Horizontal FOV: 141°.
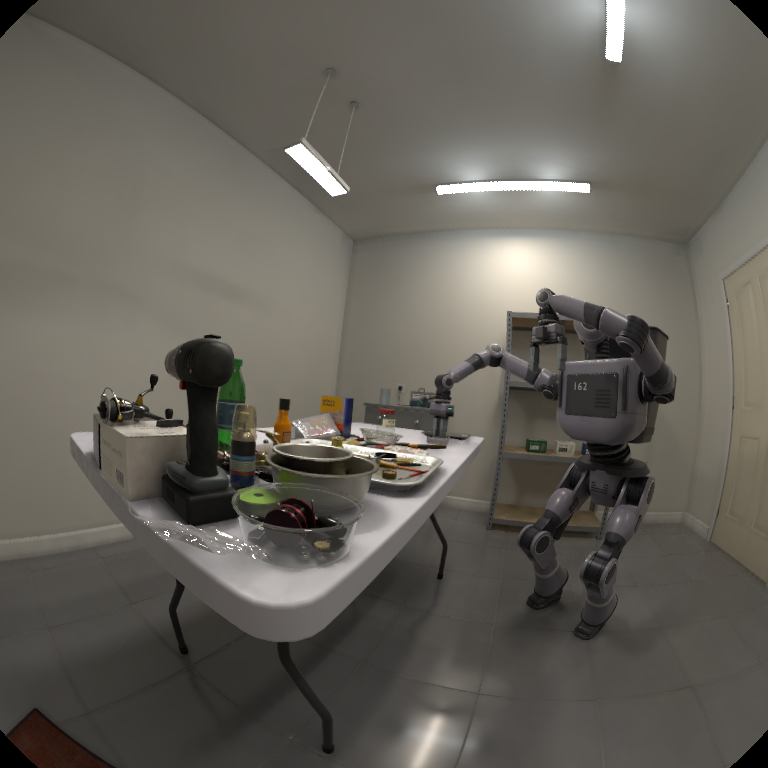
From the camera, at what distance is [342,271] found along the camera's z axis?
3.002m

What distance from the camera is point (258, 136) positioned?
1512 mm

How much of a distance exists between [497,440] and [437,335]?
104.4 centimetres

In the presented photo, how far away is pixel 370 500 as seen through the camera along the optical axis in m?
0.463

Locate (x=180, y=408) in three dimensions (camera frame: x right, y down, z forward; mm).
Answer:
(-1160, 140, 1511)

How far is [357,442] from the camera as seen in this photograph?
3.193 feet

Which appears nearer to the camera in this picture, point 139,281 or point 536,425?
point 139,281

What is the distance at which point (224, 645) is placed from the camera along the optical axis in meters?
0.693

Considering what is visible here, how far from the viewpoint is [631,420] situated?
30.29 inches

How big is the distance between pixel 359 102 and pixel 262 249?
1212 mm

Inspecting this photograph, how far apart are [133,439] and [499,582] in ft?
5.416

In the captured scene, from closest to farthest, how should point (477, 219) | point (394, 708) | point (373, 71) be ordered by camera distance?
1. point (394, 708)
2. point (373, 71)
3. point (477, 219)

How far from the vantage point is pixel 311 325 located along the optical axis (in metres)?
2.625

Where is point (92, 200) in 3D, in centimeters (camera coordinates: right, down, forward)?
(-138.6, -87.2, 82.2)

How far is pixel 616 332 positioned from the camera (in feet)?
2.104

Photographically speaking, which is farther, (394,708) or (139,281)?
(139,281)

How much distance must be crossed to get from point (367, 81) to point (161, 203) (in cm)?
129.5

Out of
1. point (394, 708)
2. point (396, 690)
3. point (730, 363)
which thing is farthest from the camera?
point (730, 363)

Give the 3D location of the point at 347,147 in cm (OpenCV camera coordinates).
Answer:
(-24.8, -160.5, 168.1)

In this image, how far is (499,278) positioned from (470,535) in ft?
6.899

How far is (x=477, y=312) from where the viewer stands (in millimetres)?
2572

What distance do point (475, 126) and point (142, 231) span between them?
1968 mm
